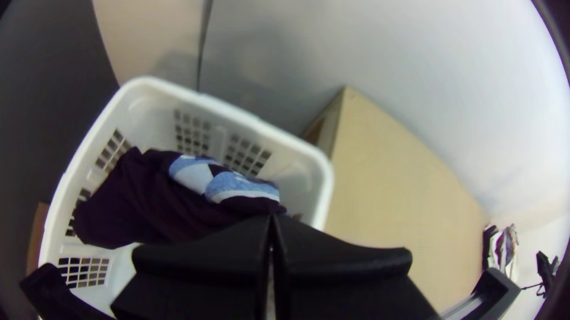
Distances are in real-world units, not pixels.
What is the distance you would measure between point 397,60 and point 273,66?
0.316m

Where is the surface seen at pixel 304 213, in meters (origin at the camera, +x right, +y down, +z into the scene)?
(0.056, 0.082, 0.332)

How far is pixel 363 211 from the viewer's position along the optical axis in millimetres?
343

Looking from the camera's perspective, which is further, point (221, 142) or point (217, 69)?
point (217, 69)

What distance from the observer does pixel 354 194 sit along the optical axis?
35.0cm

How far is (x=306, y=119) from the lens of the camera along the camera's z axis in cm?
64.3

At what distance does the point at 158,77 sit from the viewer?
690 millimetres

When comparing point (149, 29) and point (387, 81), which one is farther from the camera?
point (149, 29)

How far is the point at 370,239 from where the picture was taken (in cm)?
32.8

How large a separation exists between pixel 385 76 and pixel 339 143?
22.3 centimetres

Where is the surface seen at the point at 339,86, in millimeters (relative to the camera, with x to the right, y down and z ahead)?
(179, -202, 483)

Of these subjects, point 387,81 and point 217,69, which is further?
point 217,69

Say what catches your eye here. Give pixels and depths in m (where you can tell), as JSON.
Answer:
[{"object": "laundry basket", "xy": [208, 105], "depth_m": 0.311}, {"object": "dark t-shirt", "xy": [143, 204]}]

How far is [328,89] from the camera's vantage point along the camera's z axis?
507 millimetres

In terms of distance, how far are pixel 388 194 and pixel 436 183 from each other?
0.829ft

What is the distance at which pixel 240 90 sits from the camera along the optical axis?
2.047ft

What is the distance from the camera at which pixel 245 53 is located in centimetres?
48.8

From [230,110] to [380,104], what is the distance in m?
0.402
